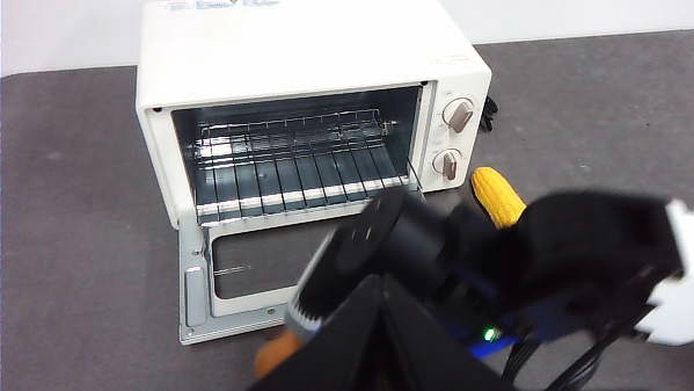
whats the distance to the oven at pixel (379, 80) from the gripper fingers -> 430 millimeters
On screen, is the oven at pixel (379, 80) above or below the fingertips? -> above
